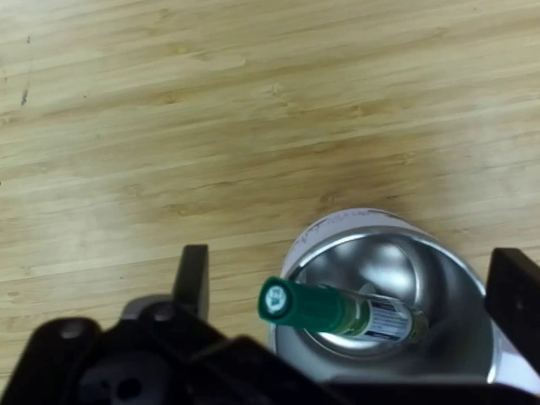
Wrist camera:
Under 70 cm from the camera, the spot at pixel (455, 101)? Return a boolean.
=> true
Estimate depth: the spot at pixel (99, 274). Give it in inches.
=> Close to 11.8 in.
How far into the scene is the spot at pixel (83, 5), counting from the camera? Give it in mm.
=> Its depth is about 288 mm.
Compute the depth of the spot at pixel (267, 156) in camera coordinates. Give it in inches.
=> 11.2 in, roughly.
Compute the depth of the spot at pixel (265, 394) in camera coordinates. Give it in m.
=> About 0.084 m from the camera.
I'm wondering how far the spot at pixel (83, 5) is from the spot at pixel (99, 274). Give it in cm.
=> I'd say 15.4 cm.
